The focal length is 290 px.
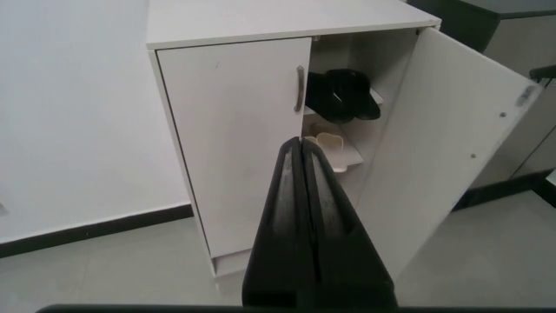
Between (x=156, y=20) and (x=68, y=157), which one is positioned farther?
(x=68, y=157)

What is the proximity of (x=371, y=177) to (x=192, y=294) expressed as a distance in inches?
24.78

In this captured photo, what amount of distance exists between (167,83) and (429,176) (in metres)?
0.53

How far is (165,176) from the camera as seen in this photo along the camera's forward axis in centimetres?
88.4

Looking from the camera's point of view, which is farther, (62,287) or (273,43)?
(62,287)

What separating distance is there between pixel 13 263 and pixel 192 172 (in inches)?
31.92

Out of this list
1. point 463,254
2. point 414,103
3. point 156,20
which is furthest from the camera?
point 463,254

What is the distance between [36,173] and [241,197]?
57.3cm

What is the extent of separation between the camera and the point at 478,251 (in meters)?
1.02

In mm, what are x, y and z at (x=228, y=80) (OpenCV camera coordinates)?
(-77, -125, 441)

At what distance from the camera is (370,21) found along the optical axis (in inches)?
18.31

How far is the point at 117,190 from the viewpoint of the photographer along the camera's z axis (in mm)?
869

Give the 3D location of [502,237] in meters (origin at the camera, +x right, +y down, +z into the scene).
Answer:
(0.852, 0.290, 1.072)

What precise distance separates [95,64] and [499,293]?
4.397ft

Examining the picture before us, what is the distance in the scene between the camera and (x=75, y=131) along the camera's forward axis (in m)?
0.71

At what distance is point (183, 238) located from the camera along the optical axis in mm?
975

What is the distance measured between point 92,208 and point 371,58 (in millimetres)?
919

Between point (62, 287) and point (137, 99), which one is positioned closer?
point (137, 99)

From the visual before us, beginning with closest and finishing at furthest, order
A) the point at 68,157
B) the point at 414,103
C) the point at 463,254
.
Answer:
1. the point at 414,103
2. the point at 68,157
3. the point at 463,254

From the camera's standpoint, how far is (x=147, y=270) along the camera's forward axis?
0.90m

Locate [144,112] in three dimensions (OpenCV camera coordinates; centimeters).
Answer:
(-33.8, -12.4, 72.4)

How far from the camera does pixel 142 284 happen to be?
86.7 centimetres

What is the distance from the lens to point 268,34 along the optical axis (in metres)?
0.41
